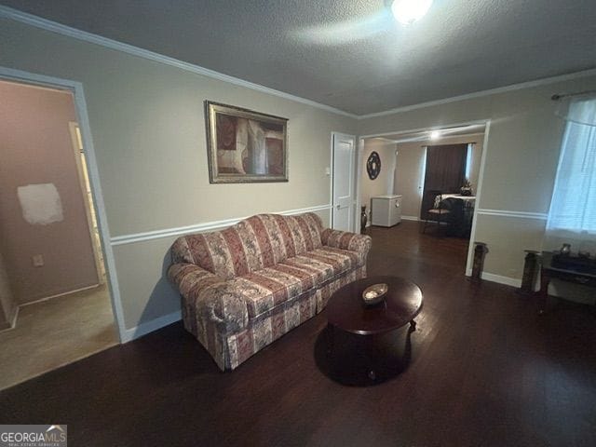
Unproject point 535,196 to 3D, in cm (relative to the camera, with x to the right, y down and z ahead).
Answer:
(278, -31, 275)

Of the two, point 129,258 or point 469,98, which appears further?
point 469,98

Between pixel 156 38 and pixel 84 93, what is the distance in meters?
0.66

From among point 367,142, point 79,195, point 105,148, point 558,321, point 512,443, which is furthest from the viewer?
point 367,142

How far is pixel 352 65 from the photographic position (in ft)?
7.24

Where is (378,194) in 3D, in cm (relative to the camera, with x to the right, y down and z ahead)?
(237, -86, 692)

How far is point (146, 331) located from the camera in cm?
215

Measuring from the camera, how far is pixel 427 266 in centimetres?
365

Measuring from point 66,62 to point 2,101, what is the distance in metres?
1.48

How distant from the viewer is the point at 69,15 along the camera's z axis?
147 centimetres

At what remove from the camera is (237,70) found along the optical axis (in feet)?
7.50

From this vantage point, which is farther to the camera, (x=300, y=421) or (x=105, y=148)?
(x=105, y=148)

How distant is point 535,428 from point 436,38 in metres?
2.57

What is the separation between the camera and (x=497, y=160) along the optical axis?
9.66 ft

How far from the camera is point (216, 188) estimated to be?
8.11 feet

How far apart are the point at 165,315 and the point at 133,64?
7.17 feet

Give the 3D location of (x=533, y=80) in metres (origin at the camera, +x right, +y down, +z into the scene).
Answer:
(2.60, -1.58, 2.59)

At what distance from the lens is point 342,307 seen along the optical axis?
1.78m

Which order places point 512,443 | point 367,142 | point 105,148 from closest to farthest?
point 512,443 < point 105,148 < point 367,142

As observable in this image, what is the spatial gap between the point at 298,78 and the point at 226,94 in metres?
0.78

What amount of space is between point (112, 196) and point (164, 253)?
2.07 feet

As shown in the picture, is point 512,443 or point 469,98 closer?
point 512,443

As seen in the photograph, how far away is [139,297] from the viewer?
6.83 feet
